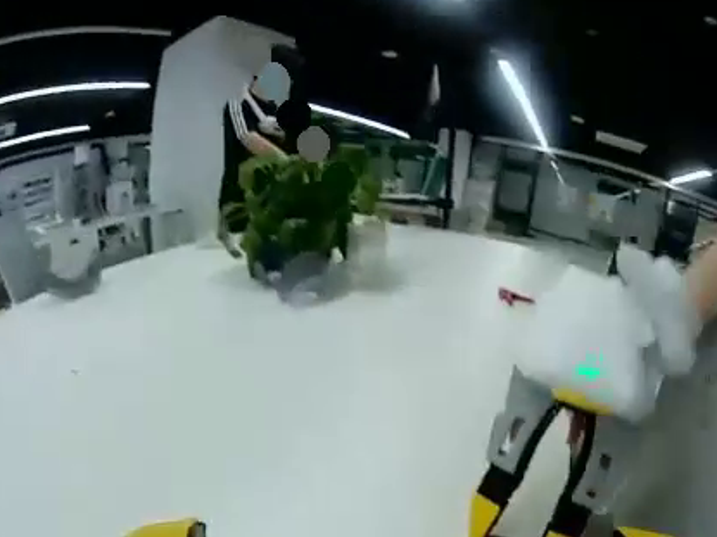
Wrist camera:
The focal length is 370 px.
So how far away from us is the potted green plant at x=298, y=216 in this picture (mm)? 761mm
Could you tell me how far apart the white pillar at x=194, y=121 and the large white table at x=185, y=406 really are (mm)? 2969mm
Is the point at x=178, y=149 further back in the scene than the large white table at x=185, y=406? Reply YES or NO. YES
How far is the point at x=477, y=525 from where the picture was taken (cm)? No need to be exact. 20cm
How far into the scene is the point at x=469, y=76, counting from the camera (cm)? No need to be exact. 310cm
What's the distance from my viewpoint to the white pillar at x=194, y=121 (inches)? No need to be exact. 106in
